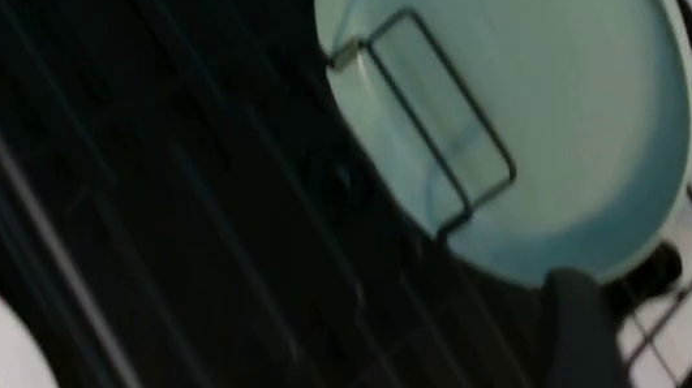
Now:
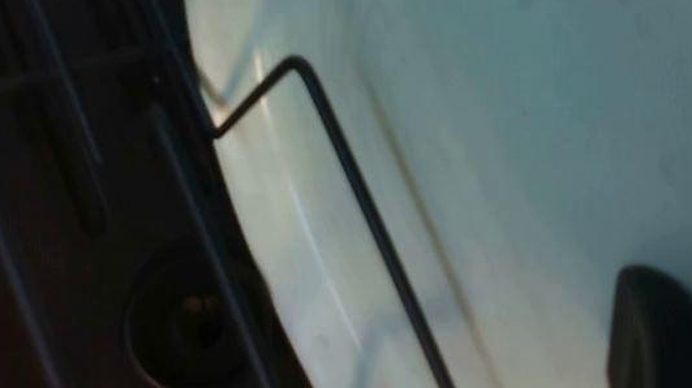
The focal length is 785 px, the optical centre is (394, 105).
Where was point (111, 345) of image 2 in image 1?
[279, 203]
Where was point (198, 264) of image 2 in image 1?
[315, 154]
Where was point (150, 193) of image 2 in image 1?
[279, 116]
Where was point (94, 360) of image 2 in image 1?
[272, 212]
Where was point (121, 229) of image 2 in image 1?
[268, 139]
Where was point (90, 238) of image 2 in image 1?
[253, 146]
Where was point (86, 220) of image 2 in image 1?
[248, 136]
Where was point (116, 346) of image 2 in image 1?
[282, 204]
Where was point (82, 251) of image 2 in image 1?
[251, 153]
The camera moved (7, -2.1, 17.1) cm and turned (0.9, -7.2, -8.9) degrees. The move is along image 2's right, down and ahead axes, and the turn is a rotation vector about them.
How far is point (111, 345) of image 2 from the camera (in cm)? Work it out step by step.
Same point in image 1: (279, 203)
Lens distortion: small
With the camera's turn undone = (279, 203) rotated by (-0.9, 7.2, 8.9) degrees = (363, 203)
Shift in x = 363 - 111 = 252 px
Pixels from centre = 363 - 394 = -31 px
Depth = (focal length · move right - pixels from centre · move ahead) / shift = (785 · 7 - (-31) · 17.1) / 252 = (5495 - (-530.1)) / 252 = 6025.1 / 252 = 23.9 cm
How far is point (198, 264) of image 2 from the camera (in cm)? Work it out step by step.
Same point in image 1: (315, 154)
Lens distortion: small
With the camera's turn undone = (315, 154) rotated by (-0.9, 7.2, 8.9) degrees = (406, 161)
Shift in x = 406 - 198 = 208 px
Pixels from centre = 406 - 394 = 12 px
Depth = (focal length · move right - pixels from centre · move ahead) / shift = (785 · 7 - 12 · 17.1) / 208 = (5495 - 205.2) / 208 = 5289.8 / 208 = 25.4 cm
